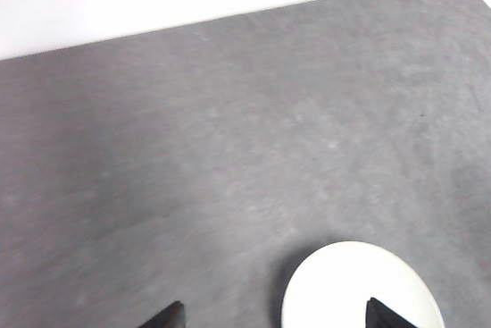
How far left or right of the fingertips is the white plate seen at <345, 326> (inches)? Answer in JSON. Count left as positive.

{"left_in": -3.2}

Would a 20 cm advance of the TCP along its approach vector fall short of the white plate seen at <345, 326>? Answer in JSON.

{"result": true}

